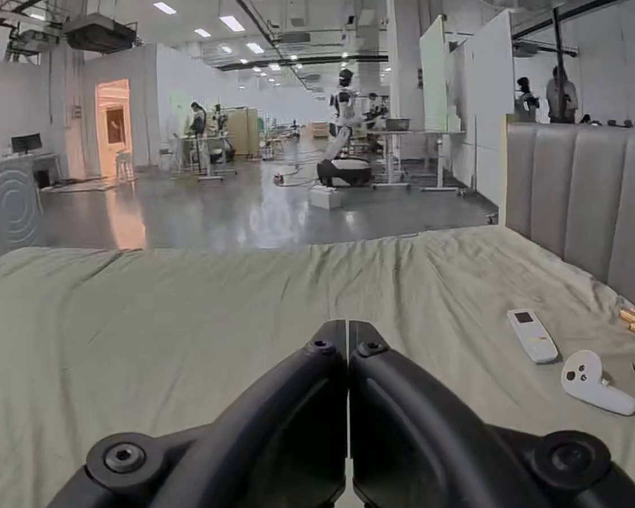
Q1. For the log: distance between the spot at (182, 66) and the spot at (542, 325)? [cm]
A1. 828.6 cm

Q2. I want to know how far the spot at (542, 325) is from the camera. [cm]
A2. 47.5 cm

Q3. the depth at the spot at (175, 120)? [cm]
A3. 653.6 cm

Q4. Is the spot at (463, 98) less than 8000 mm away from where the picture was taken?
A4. Yes

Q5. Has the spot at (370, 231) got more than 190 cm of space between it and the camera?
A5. Yes

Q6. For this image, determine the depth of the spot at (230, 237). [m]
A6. 2.724 m

